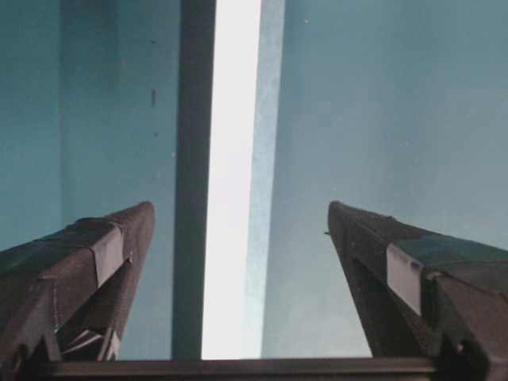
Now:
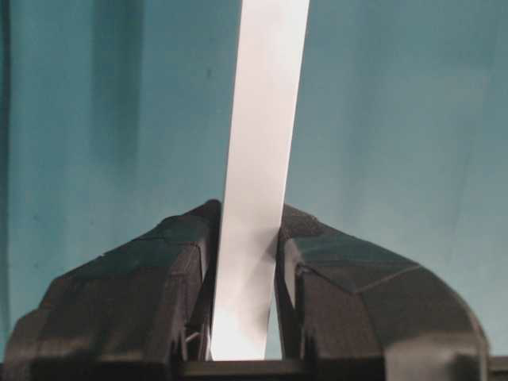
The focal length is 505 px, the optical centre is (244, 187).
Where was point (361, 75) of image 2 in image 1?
[392, 70]
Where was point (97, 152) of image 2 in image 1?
out of view
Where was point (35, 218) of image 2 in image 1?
out of view
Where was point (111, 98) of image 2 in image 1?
out of view
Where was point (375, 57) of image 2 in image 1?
[414, 38]
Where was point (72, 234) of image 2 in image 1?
out of view
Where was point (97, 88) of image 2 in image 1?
out of view
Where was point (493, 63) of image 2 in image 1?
out of view
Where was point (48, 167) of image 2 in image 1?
out of view
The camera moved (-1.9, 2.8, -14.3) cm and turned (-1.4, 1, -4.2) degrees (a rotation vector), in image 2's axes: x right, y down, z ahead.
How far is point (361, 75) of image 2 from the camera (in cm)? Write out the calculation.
Match in image 1: (392, 70)
Lens distortion: small
Corrected for the turn = (392, 70) rotated by (1.4, -1, 4.2) degrees = (392, 68)
Disparity in x = 392 - 361 = 31 px
Pixels from centre = 392 - 244 = 148 px
Depth = (focal length * move right - pixels from centre * move ahead) / disparity = (505 * (-1.9) - 148 * (-14.3)) / 31 = (-959.5 - (-2116.4)) / 31 = 1156.9 / 31 = 37.3 cm
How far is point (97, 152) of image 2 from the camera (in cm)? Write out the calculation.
Match in image 1: out of view, so can't triangulate
Estimated depth: about 37.6 cm
